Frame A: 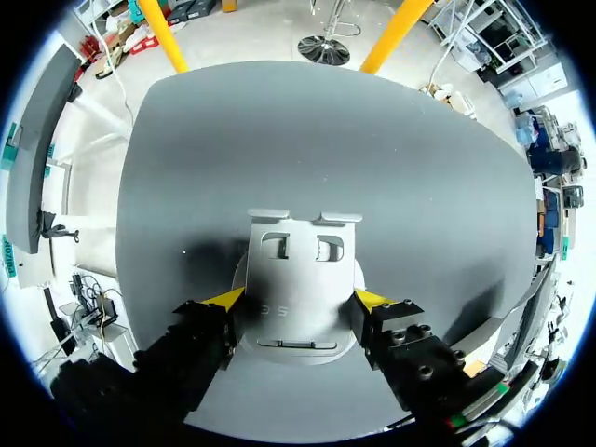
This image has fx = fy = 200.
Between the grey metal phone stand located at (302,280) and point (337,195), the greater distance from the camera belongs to point (337,195).
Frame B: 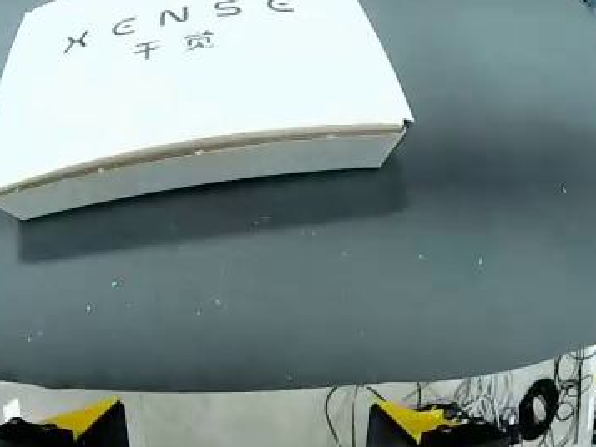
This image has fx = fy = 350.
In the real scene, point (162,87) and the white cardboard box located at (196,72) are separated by 15 mm, point to point.
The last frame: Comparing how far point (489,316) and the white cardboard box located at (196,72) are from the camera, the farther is point (489,316).
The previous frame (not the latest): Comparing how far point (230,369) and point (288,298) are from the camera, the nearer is point (288,298).
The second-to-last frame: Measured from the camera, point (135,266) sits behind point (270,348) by 86 mm.
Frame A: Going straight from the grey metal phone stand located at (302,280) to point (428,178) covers 233 mm.
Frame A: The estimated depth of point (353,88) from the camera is 213 mm.
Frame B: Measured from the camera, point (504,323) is 160 mm away.
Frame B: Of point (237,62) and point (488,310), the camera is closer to point (237,62).
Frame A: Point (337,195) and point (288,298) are 139 mm apart.
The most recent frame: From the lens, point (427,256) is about 164 mm away.
